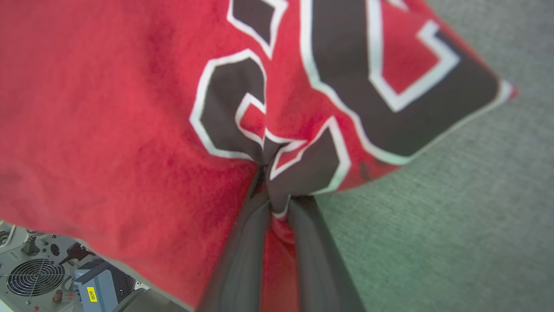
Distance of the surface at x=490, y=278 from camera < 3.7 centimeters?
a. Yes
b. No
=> b.
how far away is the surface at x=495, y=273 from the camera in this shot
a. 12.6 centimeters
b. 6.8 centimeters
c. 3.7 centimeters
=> b.
